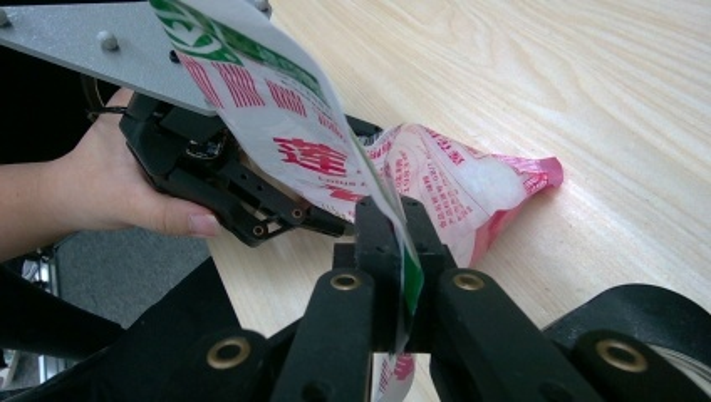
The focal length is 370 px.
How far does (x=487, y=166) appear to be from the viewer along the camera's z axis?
0.18 m

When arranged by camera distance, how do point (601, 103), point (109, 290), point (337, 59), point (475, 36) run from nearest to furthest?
1. point (601, 103)
2. point (475, 36)
3. point (337, 59)
4. point (109, 290)

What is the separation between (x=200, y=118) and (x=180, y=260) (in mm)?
972

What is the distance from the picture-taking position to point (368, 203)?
0.11m

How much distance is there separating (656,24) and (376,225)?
9.77 inches

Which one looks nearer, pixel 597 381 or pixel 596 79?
pixel 597 381

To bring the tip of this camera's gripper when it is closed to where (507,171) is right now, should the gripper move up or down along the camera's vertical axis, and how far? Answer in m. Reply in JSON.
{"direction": "up", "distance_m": 0.024}

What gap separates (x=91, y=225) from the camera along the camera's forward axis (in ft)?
0.68

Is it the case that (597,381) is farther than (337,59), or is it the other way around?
(337,59)

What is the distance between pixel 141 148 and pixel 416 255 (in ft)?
0.48

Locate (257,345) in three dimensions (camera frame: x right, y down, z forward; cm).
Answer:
(-1.5, 2.3, 5.7)

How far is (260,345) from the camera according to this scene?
0.06m

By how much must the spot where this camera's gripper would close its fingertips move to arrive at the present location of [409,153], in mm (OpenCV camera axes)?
(19, -32, 67)

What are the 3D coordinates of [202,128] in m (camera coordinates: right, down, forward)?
(-0.069, -0.033, 0.164)

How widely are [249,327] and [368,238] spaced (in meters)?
0.17

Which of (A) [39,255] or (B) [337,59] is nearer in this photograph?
(B) [337,59]

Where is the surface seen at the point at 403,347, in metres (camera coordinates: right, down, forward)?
(0.011, 0.033, 0.082)

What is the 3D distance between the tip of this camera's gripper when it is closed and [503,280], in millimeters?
109

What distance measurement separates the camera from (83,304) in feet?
3.49

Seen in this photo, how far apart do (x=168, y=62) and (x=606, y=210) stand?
21.3 cm

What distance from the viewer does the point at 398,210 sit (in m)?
0.10

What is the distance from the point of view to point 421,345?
0.08 metres

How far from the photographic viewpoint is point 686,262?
0.17 meters

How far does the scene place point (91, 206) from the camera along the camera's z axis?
196mm

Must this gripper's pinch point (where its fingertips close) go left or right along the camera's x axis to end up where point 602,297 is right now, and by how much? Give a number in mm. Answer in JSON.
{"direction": "right", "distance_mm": 62}

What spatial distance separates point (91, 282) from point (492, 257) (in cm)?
125.8

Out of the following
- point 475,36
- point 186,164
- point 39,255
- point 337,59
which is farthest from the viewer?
point 39,255
